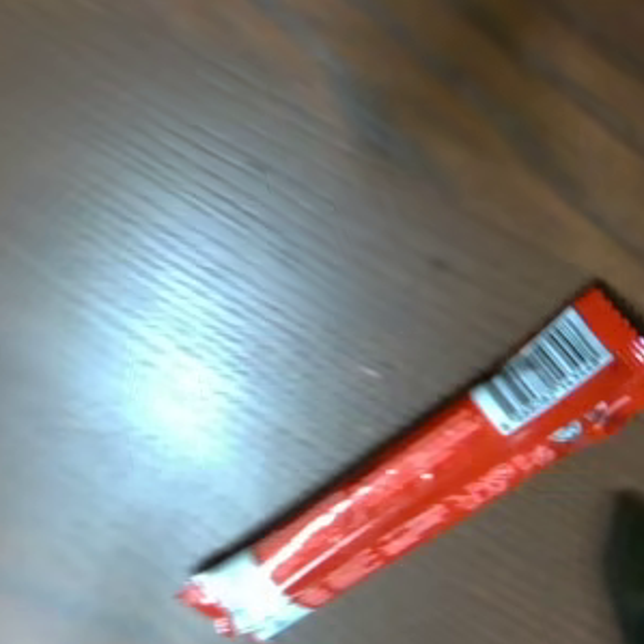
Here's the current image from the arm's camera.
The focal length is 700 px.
Could you tell me how long the white barcode strip is in the real world in centimeters? Format: JSON

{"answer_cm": 3.4}

How much jaw opening does the white barcode strip require in centimeters? Format: JSON

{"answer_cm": 1.5}

How far does the white barcode strip lie from the point of view of this shot in centimeters? Format: JSON

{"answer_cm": 17.6}

